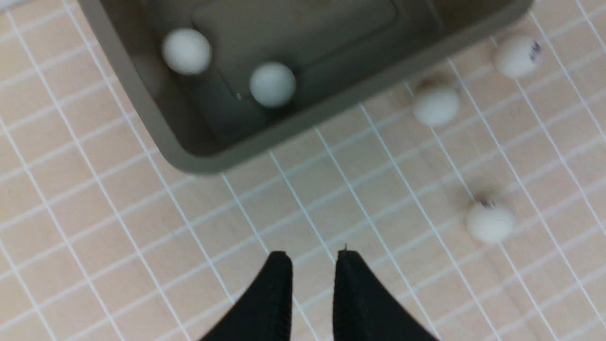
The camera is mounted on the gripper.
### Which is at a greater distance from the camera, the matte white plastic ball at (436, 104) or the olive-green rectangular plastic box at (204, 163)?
the matte white plastic ball

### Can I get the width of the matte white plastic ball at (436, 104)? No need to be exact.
approximately 4 cm

